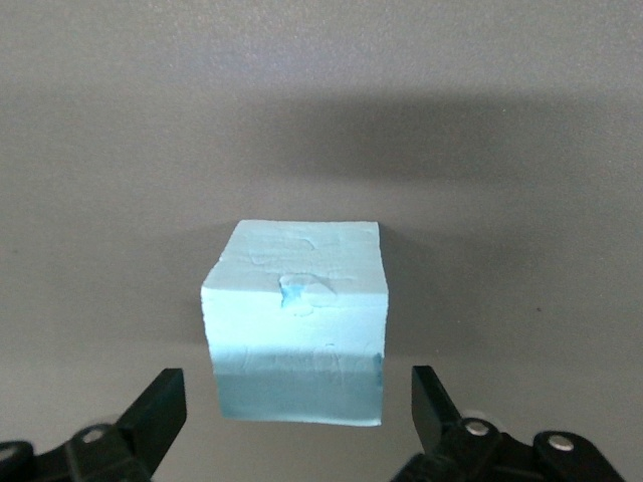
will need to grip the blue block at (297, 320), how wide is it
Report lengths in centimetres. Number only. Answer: 5.6
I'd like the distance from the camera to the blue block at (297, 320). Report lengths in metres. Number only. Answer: 0.120
